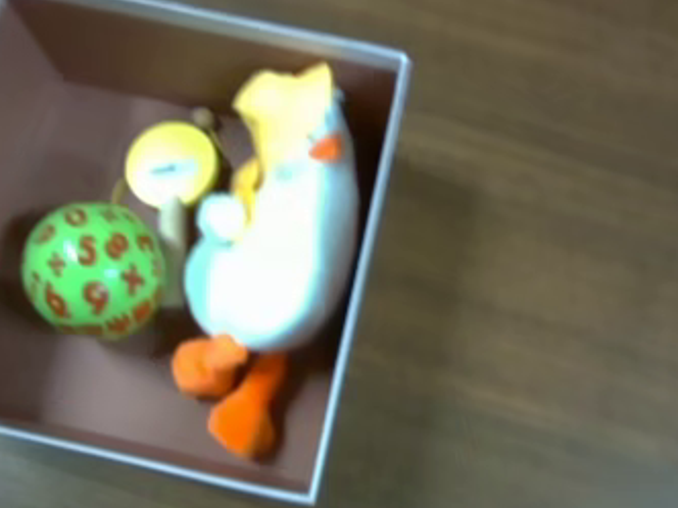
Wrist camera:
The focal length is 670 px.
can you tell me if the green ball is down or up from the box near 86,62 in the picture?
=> Down
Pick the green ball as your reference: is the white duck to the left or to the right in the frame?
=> Right
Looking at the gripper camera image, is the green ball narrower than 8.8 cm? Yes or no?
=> Yes
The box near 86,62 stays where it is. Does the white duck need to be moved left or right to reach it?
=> Left
